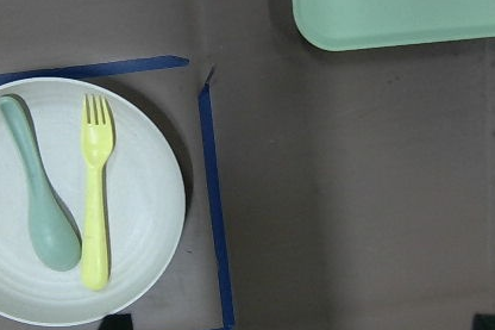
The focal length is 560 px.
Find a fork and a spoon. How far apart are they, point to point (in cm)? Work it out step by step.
Fork: at (96, 130), depth ~ 45.4 cm
Spoon: at (55, 238), depth ~ 46.7 cm
Difference in the image plane ~ 9.9 cm
Depth difference = 46.7 - 45.4 = 1.3 cm
Distance = sqrt(difference in the image plane**2 + depth difference**2) = sqrt(9.9**2 + 1.3**2) = 10.0 cm
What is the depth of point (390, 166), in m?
0.492
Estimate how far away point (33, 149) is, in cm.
45.4
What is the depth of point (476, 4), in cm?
46.6
